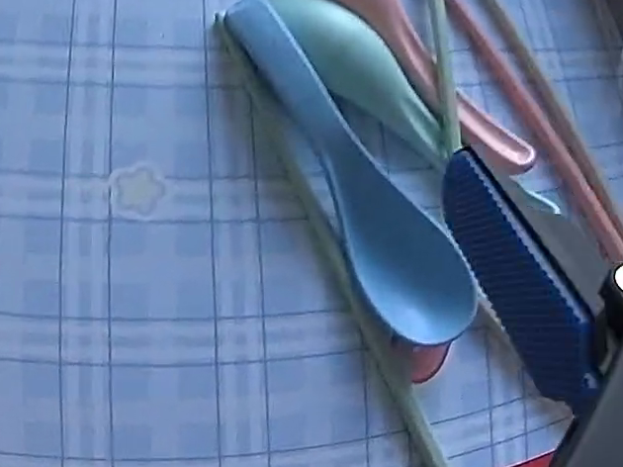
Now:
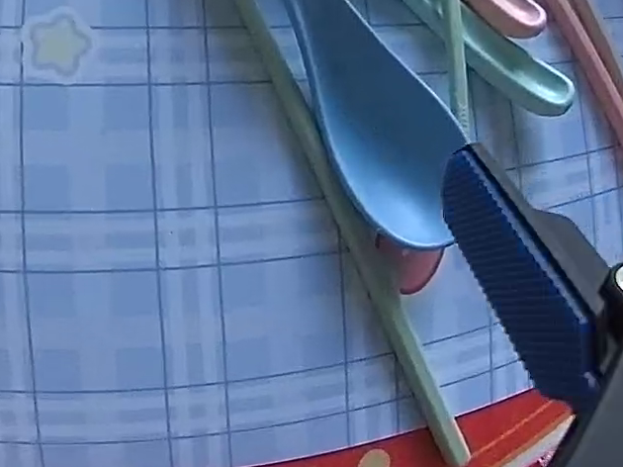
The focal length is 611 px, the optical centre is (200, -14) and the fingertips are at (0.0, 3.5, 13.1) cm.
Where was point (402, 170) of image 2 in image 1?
[414, 285]
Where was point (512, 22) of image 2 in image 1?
[506, 161]
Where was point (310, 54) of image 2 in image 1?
[338, 196]
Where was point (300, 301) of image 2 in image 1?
[329, 388]
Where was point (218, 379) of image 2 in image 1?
[262, 450]
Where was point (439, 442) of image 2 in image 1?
out of view
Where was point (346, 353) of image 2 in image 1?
[367, 430]
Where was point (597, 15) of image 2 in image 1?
[586, 146]
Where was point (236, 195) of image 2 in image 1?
[280, 306]
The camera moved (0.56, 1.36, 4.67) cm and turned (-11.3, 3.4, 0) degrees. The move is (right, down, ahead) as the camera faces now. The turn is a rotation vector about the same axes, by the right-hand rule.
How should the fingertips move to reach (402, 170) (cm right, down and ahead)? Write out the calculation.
Same point in image 1: (414, 285)
Lens distortion: too large to triangulate
Estimated depth ≈ 15.9 cm
Right of the camera ≈ 5.7 cm
Down from the camera ≈ 5.2 cm
Offset = (right, down, depth) - fingertips = (5.7, 5.2, 15.9) - (0.0, 3.5, 13.1) = (5.7, 1.7, 2.8) cm
Would the fingertips close on that exact spot? no
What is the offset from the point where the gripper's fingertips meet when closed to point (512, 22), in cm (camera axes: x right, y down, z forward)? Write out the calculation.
Same point in image 1: (506, 161)
Lens distortion: too large to triangulate
Estimated depth ≈ 17.8 cm
Right of the camera ≈ 10.1 cm
Down from the camera ≈ 1.2 cm
Offset = (right, down, depth) - fingertips = (10.1, 1.2, 17.8) - (0.0, 3.5, 13.1) = (10.1, -2.3, 4.7) cm
Would the fingertips close on that exact spot? no
